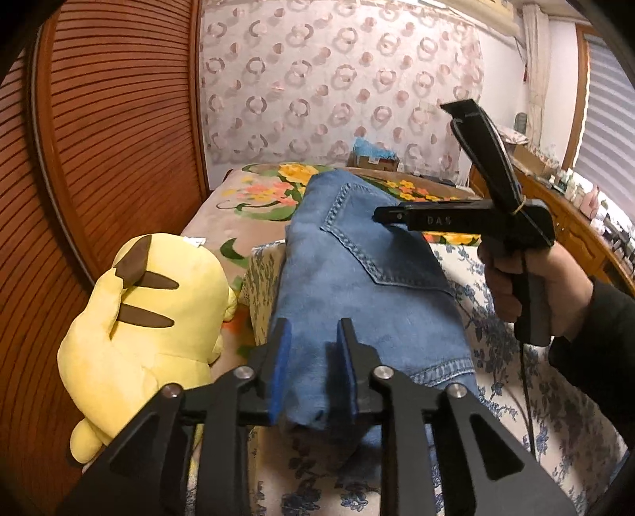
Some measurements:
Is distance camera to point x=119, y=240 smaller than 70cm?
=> yes
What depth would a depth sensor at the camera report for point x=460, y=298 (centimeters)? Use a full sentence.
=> The estimated depth of point x=460, y=298 from the camera is 23.9cm.
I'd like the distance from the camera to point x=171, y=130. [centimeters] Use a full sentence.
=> The camera depth at point x=171, y=130 is 63.2cm.
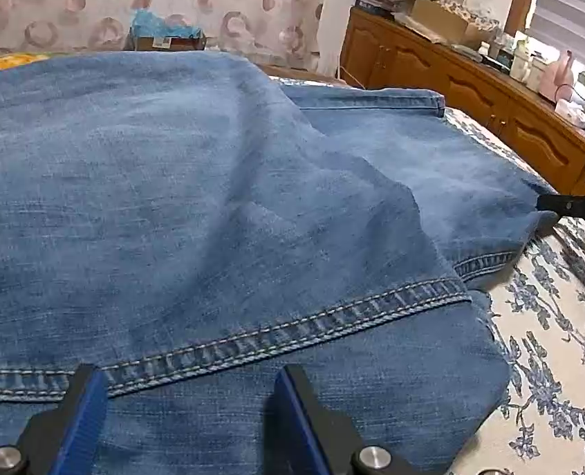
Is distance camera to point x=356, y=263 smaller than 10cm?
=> no
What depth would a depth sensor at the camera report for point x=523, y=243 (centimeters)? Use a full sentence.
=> The estimated depth of point x=523, y=243 from the camera is 27.1cm.
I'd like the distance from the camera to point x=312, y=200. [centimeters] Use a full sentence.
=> The camera depth at point x=312, y=200 is 18.0cm.
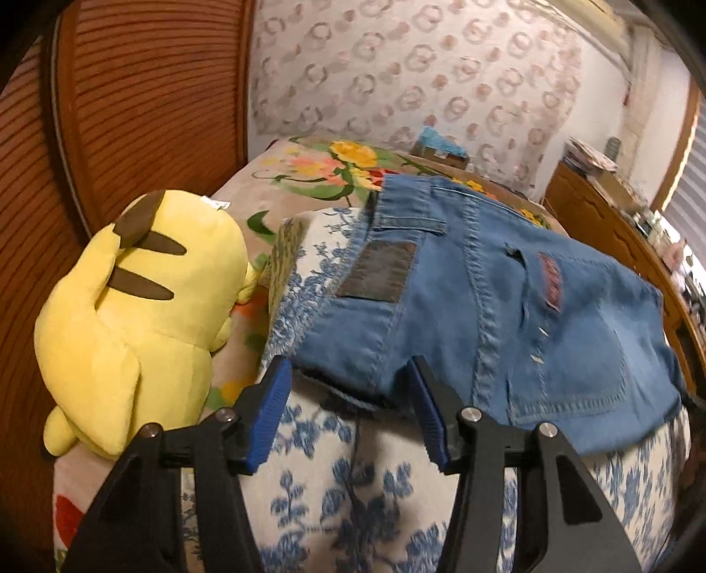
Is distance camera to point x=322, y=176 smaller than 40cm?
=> no
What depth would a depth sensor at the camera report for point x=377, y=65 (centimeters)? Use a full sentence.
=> The estimated depth of point x=377, y=65 from the camera is 125.3cm.
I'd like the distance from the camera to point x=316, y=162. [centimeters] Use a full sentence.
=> The camera depth at point x=316, y=162 is 88.6cm.
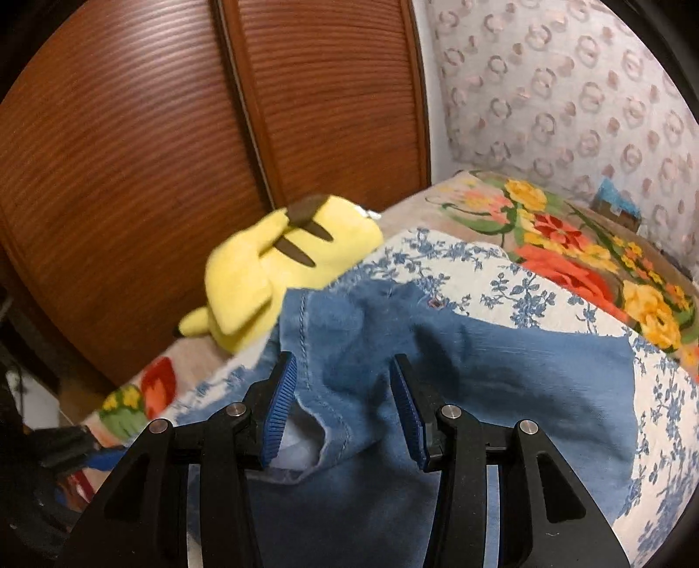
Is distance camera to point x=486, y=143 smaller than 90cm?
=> no
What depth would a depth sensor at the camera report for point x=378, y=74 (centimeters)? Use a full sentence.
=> The estimated depth of point x=378, y=74 from the camera is 67.2cm.
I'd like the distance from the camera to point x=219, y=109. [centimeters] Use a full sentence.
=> The camera depth at point x=219, y=109 is 48.1cm.
